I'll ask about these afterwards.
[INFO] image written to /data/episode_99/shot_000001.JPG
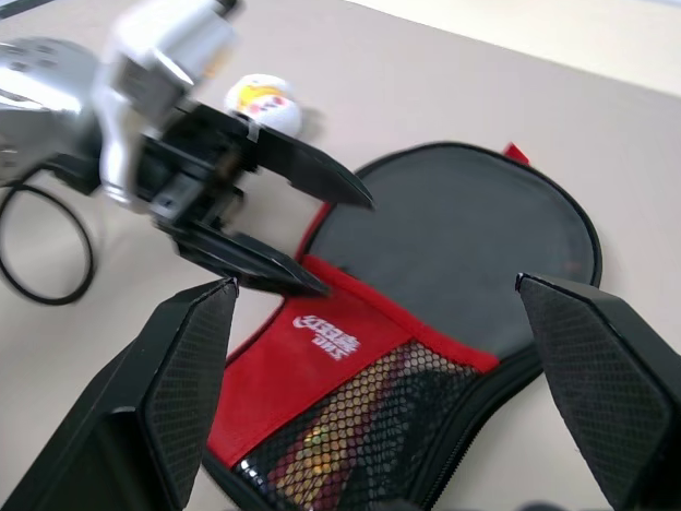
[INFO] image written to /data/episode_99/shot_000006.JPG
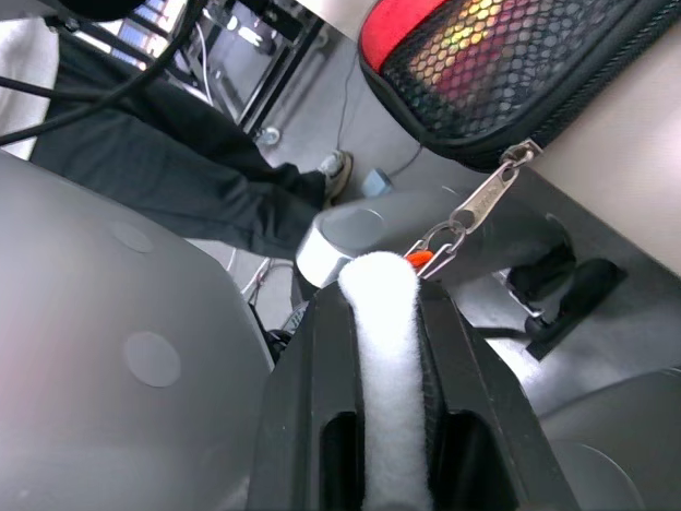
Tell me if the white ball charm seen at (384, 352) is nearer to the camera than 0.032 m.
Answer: Nope.
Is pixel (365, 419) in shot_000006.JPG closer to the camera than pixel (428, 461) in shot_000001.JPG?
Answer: Yep.
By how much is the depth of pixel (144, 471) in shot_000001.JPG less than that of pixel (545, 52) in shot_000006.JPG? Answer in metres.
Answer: 0.095 m.
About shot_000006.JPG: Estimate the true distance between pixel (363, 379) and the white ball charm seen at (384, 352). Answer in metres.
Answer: 0.006 m.
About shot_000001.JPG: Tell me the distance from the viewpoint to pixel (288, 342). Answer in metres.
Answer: 0.234 m.
